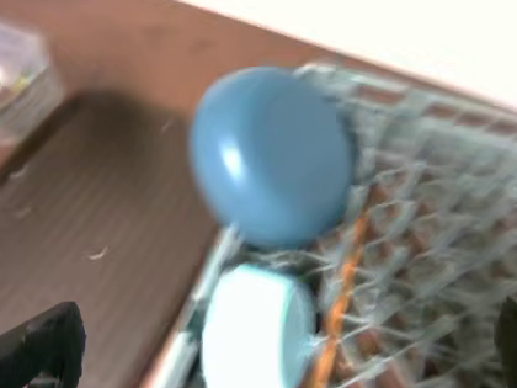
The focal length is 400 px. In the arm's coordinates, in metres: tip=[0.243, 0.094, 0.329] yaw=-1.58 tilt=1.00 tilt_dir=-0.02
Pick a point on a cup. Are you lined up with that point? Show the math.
Cup: pixel (254, 338)
Going straight down, the gripper lands: below the picture
Offset right in the picture: about -0.025 m
Offset up in the picture: about 0.044 m
Picture right, in the arm's axes = (cos(yaw), sin(yaw)) = (cos(-1.58), sin(-1.58)) = (-0.009, -1.000)
Picture up, in the arm's axes = (-sin(yaw), cos(yaw)) = (1.000, -0.009)
Move = offset right * picture right + offset up * picture up = -0.025 * (-0.009, -1.000) + 0.044 * (1.000, -0.009) = (0.044, 0.025) m
Target = tip + move = (0.243, 0.094) + (0.044, 0.025) = (0.287, 0.119) m
Distance to move = sqrt(0.044^2 + 0.025^2) = 0.051 m
Lined up (within 0.02 m)? 0.051 >= 0.02, so no
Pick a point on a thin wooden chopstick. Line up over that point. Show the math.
Thin wooden chopstick: pixel (346, 287)
Going straight down, the gripper lands: below the picture
Offset right in the picture: about 0.063 m
Offset up in the picture: about 0.123 m
Picture right, in the arm's axes = (cos(yaw), sin(yaw)) = (cos(-1.58), sin(-1.58)) = (-0.009, -1.000)
Picture up, in the arm's axes = (-sin(yaw), cos(yaw)) = (1.000, -0.009)
Move = offset right * picture right + offset up * picture up = 0.063 * (-0.009, -1.000) + 0.123 * (1.000, -0.009) = (0.122, -0.064) m
Target = tip + move = (0.243, 0.094) + (0.122, -0.064) = (0.365, 0.030) m
Distance to move = sqrt(0.122^2 + (-0.064)^2) = 0.138 m
Lined up to begin with (within 0.02 m)? 0.138 >= 0.02, so no
